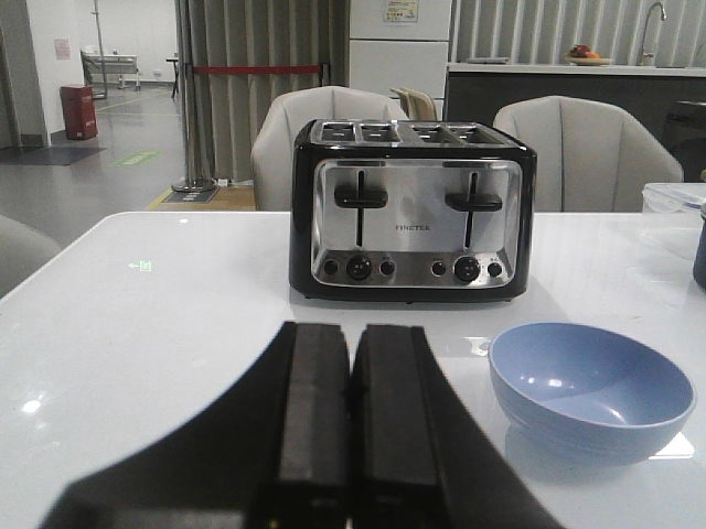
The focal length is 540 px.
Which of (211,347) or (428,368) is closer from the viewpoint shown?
(428,368)

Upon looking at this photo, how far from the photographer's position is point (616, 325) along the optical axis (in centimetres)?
57.3

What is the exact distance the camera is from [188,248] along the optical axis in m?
0.756

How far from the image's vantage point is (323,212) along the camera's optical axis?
1.829ft

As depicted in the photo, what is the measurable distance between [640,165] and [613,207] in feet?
0.398

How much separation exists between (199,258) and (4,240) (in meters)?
0.234

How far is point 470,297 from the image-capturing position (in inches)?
23.10

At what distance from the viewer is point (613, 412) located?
0.417 meters

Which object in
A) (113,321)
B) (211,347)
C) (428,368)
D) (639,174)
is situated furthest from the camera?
(639,174)

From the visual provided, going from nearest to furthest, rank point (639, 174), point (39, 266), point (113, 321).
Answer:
point (113, 321) < point (39, 266) < point (639, 174)

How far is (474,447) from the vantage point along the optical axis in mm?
77

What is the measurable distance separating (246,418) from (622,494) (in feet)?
1.182

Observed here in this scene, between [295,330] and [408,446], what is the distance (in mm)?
40

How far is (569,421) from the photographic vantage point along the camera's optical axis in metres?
0.335

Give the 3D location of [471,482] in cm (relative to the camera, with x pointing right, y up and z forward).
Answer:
(1.5, -3.1, 7.0)

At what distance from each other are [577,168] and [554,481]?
1.229m

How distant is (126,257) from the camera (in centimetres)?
71.9

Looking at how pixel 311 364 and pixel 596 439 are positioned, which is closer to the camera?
pixel 311 364

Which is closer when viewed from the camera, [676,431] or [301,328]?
[301,328]

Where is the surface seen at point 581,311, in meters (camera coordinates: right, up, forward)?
(0.253, -0.079, 0.605)

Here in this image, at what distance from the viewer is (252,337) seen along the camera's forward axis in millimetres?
526

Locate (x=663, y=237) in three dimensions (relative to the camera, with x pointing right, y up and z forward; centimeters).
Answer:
(48.4, 0.4, 85.3)

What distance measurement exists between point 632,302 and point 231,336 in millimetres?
454
